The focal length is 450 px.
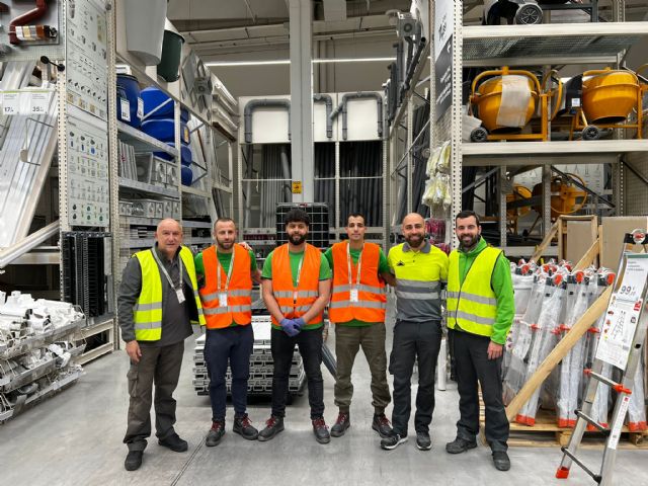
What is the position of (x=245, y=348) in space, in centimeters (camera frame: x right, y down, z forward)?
(-55, 74, 317)

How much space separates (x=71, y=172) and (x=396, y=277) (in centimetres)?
369

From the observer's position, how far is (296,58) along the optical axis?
6105 millimetres

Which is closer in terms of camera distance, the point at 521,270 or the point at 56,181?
the point at 521,270

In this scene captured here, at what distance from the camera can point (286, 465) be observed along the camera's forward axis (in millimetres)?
2852

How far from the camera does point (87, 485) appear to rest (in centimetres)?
264

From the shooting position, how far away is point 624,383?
7.73ft

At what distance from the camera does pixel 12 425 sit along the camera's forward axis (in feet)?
11.4

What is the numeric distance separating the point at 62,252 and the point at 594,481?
4997mm

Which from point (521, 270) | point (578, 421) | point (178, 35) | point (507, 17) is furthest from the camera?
point (178, 35)

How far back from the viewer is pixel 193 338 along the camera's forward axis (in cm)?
649

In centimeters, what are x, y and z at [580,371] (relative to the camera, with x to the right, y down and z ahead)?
(176, 88, 312)

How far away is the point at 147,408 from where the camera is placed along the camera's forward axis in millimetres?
2928

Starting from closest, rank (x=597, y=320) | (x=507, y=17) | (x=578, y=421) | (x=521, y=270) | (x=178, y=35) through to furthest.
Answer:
1. (x=578, y=421)
2. (x=597, y=320)
3. (x=521, y=270)
4. (x=507, y=17)
5. (x=178, y=35)

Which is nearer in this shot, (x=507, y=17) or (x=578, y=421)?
(x=578, y=421)

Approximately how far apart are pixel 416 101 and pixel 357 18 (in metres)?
2.73

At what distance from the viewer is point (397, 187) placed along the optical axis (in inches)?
391

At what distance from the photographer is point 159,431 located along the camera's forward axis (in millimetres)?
3047

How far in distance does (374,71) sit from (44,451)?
11990 mm

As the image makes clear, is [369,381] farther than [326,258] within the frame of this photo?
Yes

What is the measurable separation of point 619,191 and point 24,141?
7.16 metres

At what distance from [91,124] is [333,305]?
3.80 metres

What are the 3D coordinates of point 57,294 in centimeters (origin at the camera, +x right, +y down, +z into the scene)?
(-427, 82, 728)
